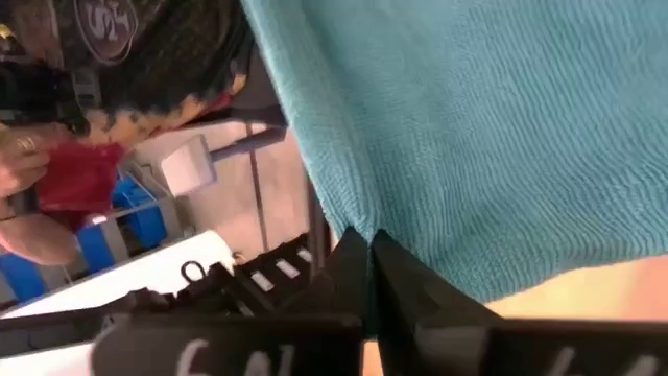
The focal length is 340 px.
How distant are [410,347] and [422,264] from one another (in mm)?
22

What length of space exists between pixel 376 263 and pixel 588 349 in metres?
0.052

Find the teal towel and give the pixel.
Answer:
(350, 213)

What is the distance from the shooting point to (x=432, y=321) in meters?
0.055

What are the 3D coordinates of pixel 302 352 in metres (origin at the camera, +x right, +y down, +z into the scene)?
(-0.003, 0.017, 0.035)

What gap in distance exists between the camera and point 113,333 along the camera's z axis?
0.034 m

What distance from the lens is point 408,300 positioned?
6.4 centimetres

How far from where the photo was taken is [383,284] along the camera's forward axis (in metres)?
0.077

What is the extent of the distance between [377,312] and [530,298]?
13.4 cm

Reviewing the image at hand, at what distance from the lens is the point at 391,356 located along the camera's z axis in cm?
7.3

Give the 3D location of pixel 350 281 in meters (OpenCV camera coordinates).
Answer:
(0.003, 0.019, 0.070)

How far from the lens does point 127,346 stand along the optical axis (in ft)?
0.114

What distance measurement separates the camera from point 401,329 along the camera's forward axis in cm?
6.6

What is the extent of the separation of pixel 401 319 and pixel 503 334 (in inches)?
1.27

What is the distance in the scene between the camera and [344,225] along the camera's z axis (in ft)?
0.373
